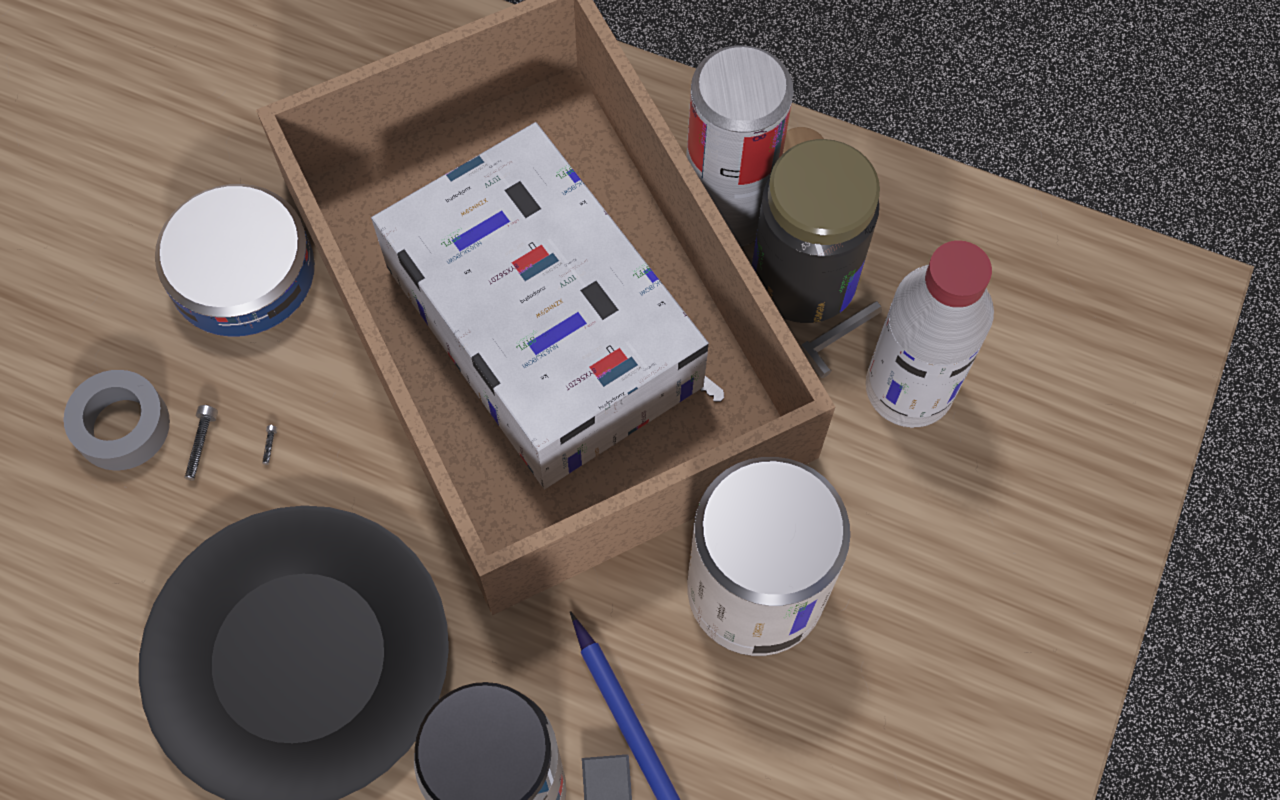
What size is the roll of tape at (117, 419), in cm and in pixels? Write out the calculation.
True span ≈ 5.7 cm
Edges: (81, 383), (153, 455)
Apparent span = √((153 - 81)² + (455 - 383)²) = 102 px
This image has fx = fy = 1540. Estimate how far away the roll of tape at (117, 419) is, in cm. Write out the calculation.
Distance from the camera = focal length × true span / apparent span = 1540 × 5.7 / 102 = 86.1 cm
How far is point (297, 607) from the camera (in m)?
0.818
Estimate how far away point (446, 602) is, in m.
0.824
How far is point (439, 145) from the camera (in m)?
0.930
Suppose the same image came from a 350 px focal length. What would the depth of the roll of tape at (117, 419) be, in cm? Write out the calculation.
Distance from the camera = focal length × true span / apparent span = 350 × 5.7 / 102 = 19.6 cm
